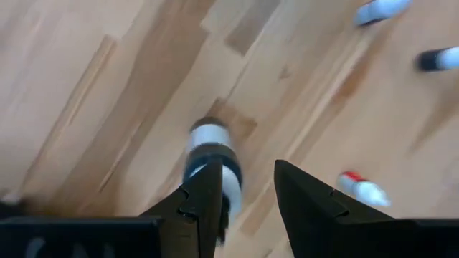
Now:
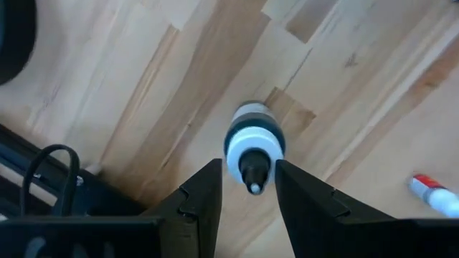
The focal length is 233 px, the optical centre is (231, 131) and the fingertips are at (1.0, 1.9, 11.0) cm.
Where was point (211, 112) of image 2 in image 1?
[155, 125]
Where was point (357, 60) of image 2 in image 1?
[290, 72]
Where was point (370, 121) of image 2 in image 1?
[304, 127]
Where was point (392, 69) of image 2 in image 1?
[319, 79]
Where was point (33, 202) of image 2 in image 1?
out of view
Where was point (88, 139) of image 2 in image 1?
[4, 164]
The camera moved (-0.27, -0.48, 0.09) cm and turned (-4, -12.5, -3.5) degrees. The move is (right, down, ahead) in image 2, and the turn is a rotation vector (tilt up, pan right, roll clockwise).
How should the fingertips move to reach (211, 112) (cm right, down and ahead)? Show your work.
Same point in image 1: (155, 125)
Lens distortion: small
With the camera's turn undone = (155, 125) rotated by (4, 12.5, 3.5) degrees = (209, 106)
Disparity in y = 106 - 112 = -6 px, too small to triangulate
Depth: about 20.9 cm
Right of the camera = (x - centre x) * depth / focal length = (211 - 231) * 20.9 / 233 = -1.8 cm
Down from the camera = (y - centre y) * depth / focal length = (112 - 131) * 20.9 / 233 = -1.7 cm
From the fingertips = (right, down, depth) - fingertips = (-1.8, -1.7, 20.9) - (1.0, 1.9, 11.0) = (-2.8, -3.6, 9.9) cm
Between the fingers? no
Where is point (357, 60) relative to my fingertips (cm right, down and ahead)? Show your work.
Same point in image 1: (290, 72)
Lens distortion: small
With the camera's turn undone = (290, 72) rotated by (4, 12.5, 3.5) degrees = (355, 54)
Disparity in y = 54 - 60 = -6 px, too small to triangulate
Depth: about 18.8 cm
Right of the camera: about 10.3 cm
Down from the camera: about -5.8 cm
From the fingertips = (right, down, depth) - fingertips = (10.3, -5.8, 18.8) - (1.0, 1.9, 11.0) = (9.3, -7.7, 7.8) cm
Between the fingers? no
